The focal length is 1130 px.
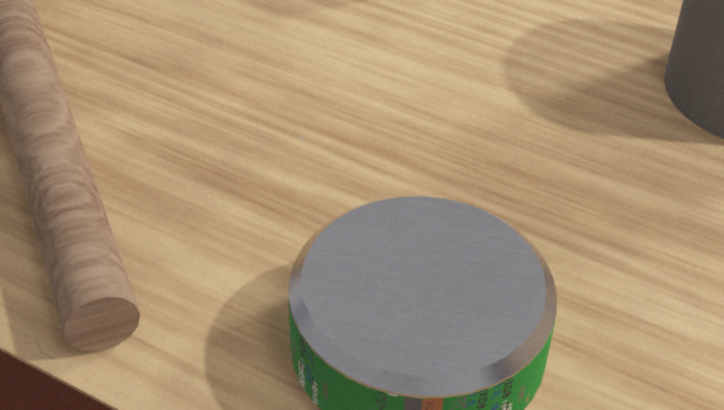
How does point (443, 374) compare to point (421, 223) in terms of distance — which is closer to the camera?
point (443, 374)

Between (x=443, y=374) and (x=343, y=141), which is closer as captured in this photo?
(x=443, y=374)

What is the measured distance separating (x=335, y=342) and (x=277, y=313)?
2.29 inches

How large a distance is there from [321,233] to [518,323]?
7.1cm

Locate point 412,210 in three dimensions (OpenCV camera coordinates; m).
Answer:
(0.017, 0.002, 0.379)

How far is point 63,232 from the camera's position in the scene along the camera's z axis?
0.38 meters

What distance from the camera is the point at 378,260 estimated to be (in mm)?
362

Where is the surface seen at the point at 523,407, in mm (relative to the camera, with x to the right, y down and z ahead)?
(51, 63, 356)

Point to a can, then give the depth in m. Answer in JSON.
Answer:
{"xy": [420, 309], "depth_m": 0.347}

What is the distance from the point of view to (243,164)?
0.45 meters

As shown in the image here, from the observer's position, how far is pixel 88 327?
0.37m

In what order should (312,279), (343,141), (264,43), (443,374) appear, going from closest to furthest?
(443,374) → (312,279) → (343,141) → (264,43)

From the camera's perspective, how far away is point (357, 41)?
51.0 centimetres

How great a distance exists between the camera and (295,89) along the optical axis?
0.48 metres

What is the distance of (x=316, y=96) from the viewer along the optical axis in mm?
480

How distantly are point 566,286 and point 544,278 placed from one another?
4.8cm

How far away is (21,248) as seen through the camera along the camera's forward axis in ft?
1.35

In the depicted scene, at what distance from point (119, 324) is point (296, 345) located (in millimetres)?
62
